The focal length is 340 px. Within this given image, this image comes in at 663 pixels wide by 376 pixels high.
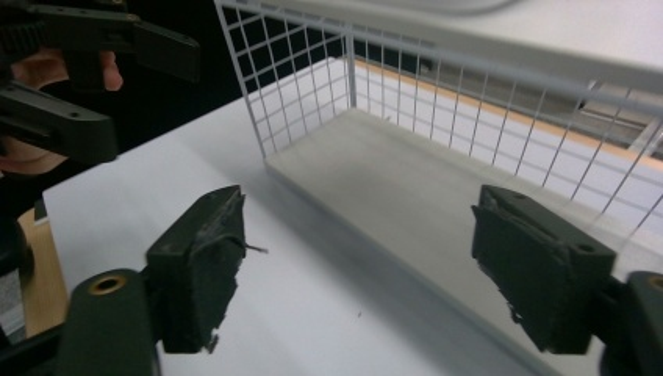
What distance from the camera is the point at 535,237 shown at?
0.077m

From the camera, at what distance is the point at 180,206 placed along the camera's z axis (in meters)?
0.391

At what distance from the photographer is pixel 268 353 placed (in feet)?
0.837

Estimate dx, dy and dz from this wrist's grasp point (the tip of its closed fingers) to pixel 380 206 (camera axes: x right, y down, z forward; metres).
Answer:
(0.040, 0.008, 0.216)

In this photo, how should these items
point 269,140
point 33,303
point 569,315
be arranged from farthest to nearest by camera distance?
point 269,140 → point 33,303 → point 569,315

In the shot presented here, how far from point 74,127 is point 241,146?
339 millimetres

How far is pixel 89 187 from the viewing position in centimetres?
44.0

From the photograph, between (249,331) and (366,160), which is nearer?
(249,331)

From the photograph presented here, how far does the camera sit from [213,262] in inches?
2.96

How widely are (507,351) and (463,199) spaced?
0.135 meters

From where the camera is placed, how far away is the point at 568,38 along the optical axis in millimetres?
126

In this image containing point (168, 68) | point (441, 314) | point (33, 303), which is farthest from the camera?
point (33, 303)

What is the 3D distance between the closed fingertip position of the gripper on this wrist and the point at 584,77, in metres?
0.094

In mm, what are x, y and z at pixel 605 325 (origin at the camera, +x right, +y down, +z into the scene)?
(54, 27, 66)

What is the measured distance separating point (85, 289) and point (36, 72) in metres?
0.205

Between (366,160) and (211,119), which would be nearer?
(366,160)

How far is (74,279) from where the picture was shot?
0.333 metres

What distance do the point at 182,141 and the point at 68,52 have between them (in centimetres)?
31.4

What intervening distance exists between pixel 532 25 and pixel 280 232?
0.876 feet

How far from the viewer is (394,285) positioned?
0.922 ft

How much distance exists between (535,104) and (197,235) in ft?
5.966

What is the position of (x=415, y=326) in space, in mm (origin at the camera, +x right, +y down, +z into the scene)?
(64, 104, 255)

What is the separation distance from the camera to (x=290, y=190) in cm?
38.5

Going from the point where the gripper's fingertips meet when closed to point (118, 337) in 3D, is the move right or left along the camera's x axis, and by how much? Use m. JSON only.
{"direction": "left", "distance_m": 0.041}

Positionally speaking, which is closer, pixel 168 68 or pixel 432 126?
pixel 168 68

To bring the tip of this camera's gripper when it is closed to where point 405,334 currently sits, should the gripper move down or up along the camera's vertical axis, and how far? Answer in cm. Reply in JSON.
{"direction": "down", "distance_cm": 10.0}

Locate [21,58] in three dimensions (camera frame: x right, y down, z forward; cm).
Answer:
(-16.6, -7.0, 18.1)
